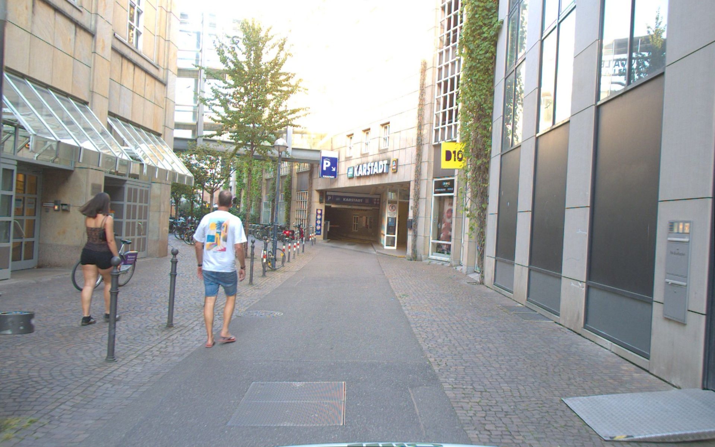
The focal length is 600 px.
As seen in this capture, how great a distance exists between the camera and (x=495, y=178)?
15.0 meters

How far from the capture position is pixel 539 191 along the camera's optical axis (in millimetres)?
11268

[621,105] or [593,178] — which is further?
[593,178]

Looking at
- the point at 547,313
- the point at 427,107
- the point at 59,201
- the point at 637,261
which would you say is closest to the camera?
the point at 637,261

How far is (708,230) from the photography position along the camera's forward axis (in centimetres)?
552

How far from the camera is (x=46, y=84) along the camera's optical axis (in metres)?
12.5

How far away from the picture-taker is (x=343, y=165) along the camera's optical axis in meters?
34.5

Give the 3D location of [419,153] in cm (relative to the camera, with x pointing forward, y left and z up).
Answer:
(2530, -237, 266)

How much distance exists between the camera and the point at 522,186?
12255 millimetres

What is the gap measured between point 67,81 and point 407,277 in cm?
972

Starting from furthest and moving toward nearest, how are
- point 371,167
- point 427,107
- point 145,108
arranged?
point 371,167 → point 427,107 → point 145,108

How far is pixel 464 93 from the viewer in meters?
16.2

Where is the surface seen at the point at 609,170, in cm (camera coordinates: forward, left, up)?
(798, -327, 63)

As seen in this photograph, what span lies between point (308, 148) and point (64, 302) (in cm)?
2670

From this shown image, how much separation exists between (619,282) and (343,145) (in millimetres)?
27904

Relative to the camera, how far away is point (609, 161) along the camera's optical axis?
8.00 metres

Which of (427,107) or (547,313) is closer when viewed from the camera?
(547,313)

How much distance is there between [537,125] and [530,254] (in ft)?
7.66

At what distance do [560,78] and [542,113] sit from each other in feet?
3.70

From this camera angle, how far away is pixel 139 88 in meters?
17.6

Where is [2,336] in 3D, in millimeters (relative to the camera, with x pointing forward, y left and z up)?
(4107, 2466, -756)

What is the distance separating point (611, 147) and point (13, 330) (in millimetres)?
6935

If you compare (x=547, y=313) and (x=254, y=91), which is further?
(x=254, y=91)
